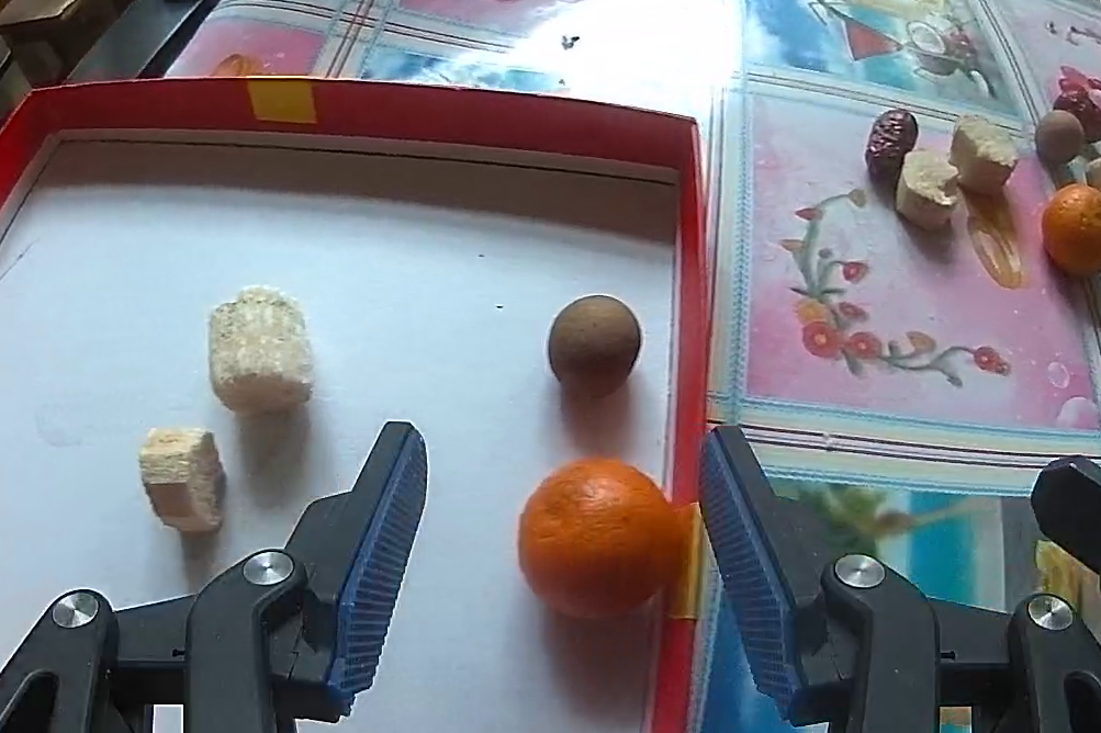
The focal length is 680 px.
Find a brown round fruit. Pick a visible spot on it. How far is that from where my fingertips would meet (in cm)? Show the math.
Where the fingertips would meet: at (558, 459), depth ~ 13.1 cm
Brown round fruit: at (595, 335), depth ~ 16.4 cm
Forward = object depth - fingertip depth = 16.4 - 13.1 = 3.3 cm
Right of the fingertips ~ 0.9 cm
Down from the fingertips ~ -2.2 cm
Total distance = sqrt(forward**2 + right**2 + down**2) = sqrt(3.3**2 + 0.9**2 + (-2.2)**2) = 4.1 cm
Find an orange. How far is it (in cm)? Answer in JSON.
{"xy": [600, 538], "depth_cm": 12.7}
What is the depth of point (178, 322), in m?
0.18
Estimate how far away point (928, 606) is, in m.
0.07
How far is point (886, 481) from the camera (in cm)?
16.4
